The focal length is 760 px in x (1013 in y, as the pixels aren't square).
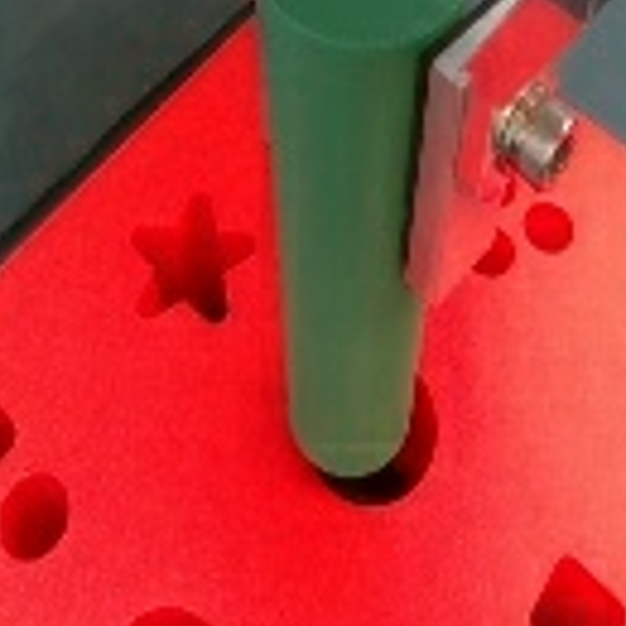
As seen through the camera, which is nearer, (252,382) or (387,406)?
(387,406)

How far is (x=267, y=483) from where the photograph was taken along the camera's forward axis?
7.63 inches

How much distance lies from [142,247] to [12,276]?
0.038 m

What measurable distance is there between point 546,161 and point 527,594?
10.2 centimetres

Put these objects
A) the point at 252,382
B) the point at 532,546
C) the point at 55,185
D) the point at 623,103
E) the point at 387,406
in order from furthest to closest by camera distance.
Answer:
the point at 623,103, the point at 55,185, the point at 252,382, the point at 532,546, the point at 387,406

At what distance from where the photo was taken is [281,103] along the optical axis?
12.2cm

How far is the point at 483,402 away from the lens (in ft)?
0.666

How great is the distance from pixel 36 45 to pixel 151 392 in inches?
5.44

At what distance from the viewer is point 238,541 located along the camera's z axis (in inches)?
7.36

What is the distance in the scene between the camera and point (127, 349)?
21.1cm

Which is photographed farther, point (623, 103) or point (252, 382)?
point (623, 103)

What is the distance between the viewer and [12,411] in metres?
0.203

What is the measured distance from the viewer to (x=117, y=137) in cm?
30.8

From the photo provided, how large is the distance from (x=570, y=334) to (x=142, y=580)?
12.6 centimetres

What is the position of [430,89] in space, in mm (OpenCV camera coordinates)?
(17, -25, 111)

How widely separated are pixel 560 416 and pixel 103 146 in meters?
0.196

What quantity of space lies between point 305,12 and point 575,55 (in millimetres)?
255

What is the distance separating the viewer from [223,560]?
18.5cm

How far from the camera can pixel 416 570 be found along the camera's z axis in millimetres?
184

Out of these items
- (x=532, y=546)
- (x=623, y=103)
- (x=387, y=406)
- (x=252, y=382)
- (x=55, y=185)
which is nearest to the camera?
(x=387, y=406)

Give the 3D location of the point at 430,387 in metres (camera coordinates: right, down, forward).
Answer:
(0.032, 0.015, 0.205)

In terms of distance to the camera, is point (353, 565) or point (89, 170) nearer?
point (353, 565)

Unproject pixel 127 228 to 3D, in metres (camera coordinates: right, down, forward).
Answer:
(-0.056, -0.019, 0.229)
